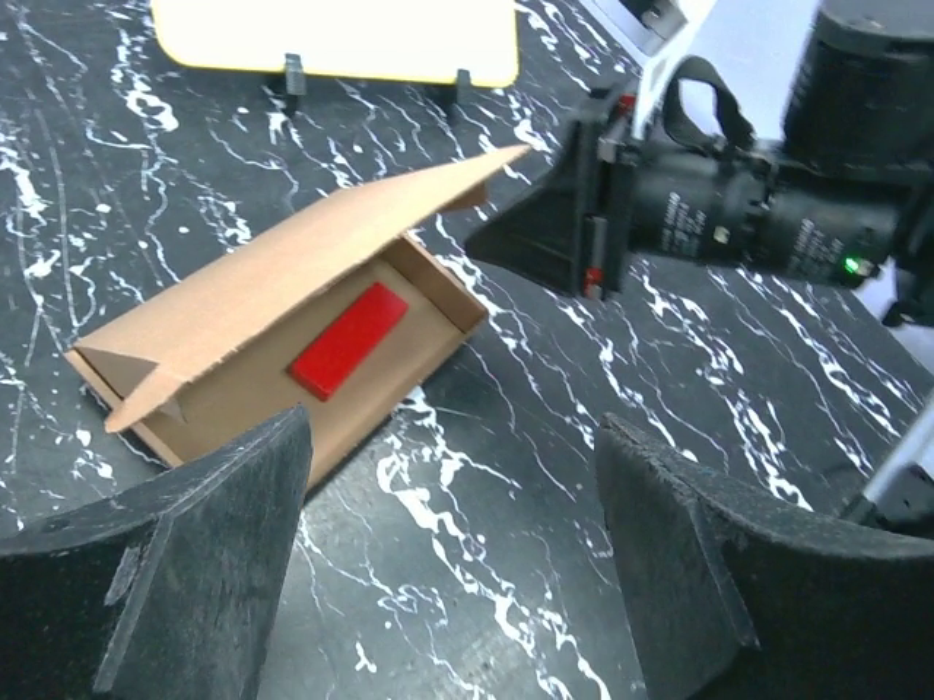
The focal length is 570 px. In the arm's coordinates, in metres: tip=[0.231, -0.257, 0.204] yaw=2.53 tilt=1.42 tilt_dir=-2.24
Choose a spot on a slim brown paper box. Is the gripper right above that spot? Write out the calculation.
Slim brown paper box: pixel (186, 371)
Where the gripper would land: (330, 563)
Error right in the image ≈ -0.073 m
Error up in the image ≈ 0.029 m
Image right, in the arm's axes = (cos(yaw), sin(yaw)) = (cos(2.53), sin(2.53)) = (-0.819, 0.574)
Image up, in the arm's axes = (-sin(yaw), cos(yaw)) = (-0.574, -0.819)
Move = error right · image right + error up · image up = -0.073 · (-0.819, 0.574) + 0.029 · (-0.574, -0.819) = (0.043, -0.066) m
Goal = tip + move = (0.231, -0.257) + (0.043, -0.066) = (0.274, -0.323) m
Length of the move = √(0.043² + (-0.066)²) = 0.079 m
Lined up (within 0.02 m)? 0.079 ≥ 0.02, so no
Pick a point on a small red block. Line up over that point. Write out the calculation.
Small red block: pixel (336, 353)
Where the gripper would land: (330, 563)
Error right in the image ≈ -0.013 m
Error up in the image ≈ 0.119 m
Image right, in the arm's axes = (cos(yaw), sin(yaw)) = (cos(2.53), sin(2.53)) = (-0.819, 0.574)
Image up, in the arm's axes = (-sin(yaw), cos(yaw)) = (-0.574, -0.819)
Move = error right · image right + error up · image up = -0.013 · (-0.819, 0.574) + 0.119 · (-0.574, -0.819) = (-0.058, -0.105) m
Goal = tip + move = (0.231, -0.257) + (-0.058, -0.105) = (0.173, -0.362) m
Length of the move = √((-0.058)² + (-0.105)²) = 0.120 m
Lined up already (within 0.02 m)? 0.120 ≥ 0.02, so no
